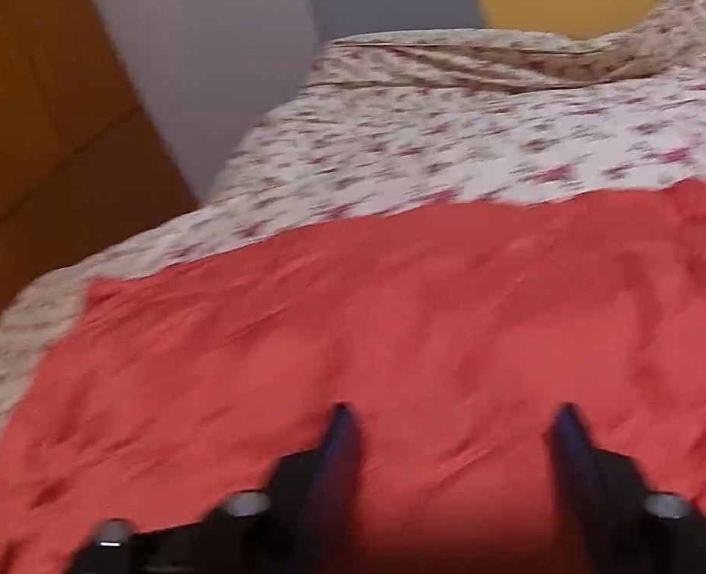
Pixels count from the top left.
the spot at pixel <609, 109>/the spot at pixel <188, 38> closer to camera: the spot at pixel <609, 109>
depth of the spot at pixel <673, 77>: 544mm
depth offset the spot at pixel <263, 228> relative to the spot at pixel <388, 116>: -423mm
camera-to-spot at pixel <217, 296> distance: 245mm
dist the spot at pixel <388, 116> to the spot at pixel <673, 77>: 538mm
